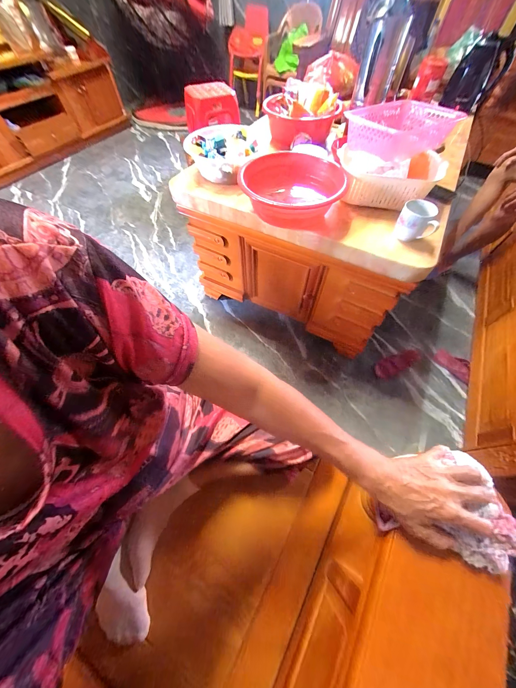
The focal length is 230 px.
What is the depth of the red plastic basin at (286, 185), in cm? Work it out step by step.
Opposite edges: (237, 183), (347, 183)
Real size parallel to the image plane ~ 32.4 cm
Size in pixels = 347 - 237 = 110 px
Depth = focal length * real size / size in pixels = 230 * 32.4 / 110 = 67.7 cm
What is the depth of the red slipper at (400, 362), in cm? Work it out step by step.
Opposite edges: (375, 374), (419, 352)
Real size parallel to the image plane ~ 22.4 cm
Size in pixels = sqrt((419 - 375)**2 + (374 - 352)**2) = 49 px
Depth = focal length * real size / size in pixels = 230 * 22.4 / 49 = 105.1 cm
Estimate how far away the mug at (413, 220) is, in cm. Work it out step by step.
Opposite edges: (395, 224), (439, 224)
Real size parallel to the image plane ~ 12.1 cm
Size in pixels = 439 - 395 = 44 px
Depth = focal length * real size / size in pixels = 230 * 12.1 / 44 = 63.2 cm
